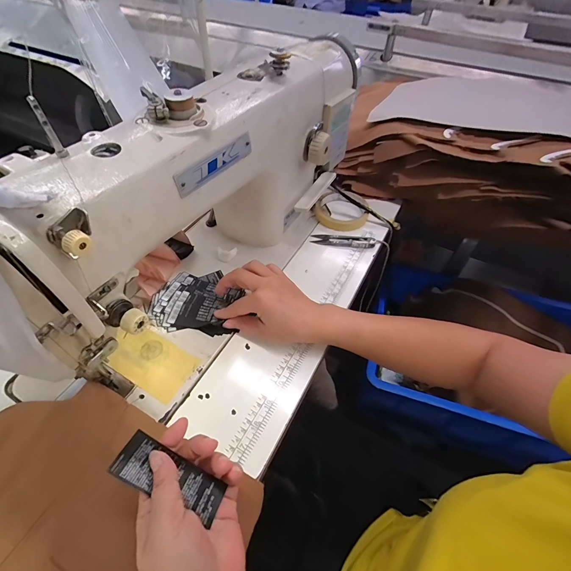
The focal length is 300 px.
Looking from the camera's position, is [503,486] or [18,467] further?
[18,467]

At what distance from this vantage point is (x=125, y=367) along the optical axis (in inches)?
13.92

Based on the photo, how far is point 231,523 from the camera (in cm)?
24.6

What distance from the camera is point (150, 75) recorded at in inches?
22.58

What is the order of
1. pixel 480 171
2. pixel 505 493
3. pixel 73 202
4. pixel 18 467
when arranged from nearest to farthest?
pixel 73 202
pixel 505 493
pixel 18 467
pixel 480 171

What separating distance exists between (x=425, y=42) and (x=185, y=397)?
0.961 meters

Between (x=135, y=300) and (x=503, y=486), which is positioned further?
(x=135, y=300)

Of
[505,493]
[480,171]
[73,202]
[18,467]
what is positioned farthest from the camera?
[480,171]

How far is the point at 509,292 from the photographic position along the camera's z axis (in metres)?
0.735

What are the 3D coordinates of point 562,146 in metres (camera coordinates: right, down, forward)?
(0.397, -0.199, 0.436)

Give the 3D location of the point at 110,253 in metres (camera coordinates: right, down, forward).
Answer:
(-0.132, -0.024, 0.229)

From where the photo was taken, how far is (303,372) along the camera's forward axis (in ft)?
1.167

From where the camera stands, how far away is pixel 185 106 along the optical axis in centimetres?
27.0

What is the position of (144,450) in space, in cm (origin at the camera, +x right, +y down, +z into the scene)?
(-11.5, 13.5, 24.8)

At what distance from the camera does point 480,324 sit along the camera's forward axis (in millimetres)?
776

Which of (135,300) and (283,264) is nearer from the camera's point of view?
(135,300)

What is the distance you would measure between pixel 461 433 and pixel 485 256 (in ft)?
2.110

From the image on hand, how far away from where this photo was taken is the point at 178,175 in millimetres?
257

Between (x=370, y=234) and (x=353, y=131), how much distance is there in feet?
0.732

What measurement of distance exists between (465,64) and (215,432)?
37.80 inches

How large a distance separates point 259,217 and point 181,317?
0.574 ft

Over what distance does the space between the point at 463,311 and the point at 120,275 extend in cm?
78.6

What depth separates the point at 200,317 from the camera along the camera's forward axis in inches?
15.59
